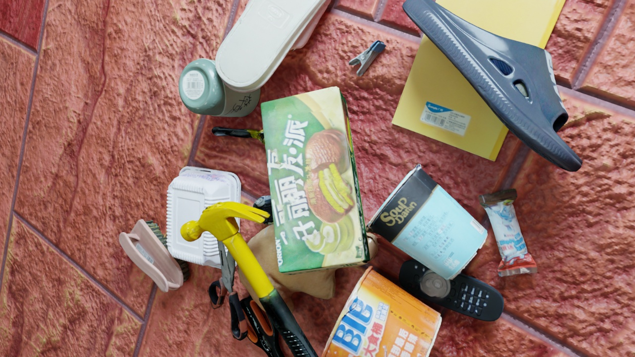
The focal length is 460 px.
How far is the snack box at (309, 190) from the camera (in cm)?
61.8
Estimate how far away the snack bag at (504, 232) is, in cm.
55.8
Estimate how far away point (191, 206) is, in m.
0.75
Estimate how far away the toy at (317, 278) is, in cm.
67.9
